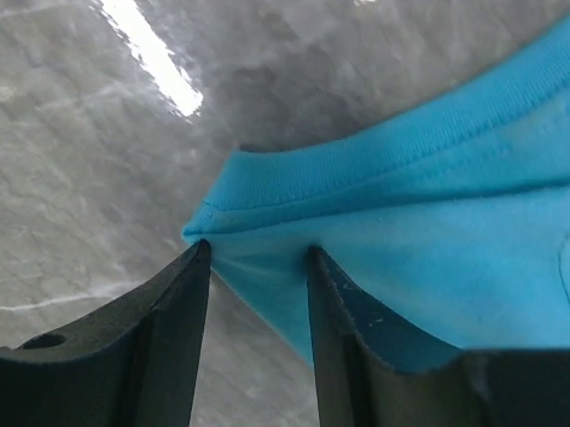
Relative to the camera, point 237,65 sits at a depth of 0.13 meters.
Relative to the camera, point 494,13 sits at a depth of 0.12 meters.
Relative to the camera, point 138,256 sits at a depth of 0.16 meters.
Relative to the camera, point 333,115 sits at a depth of 0.13 meters.
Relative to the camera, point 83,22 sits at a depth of 0.13 meters.
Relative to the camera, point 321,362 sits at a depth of 0.11 meters.
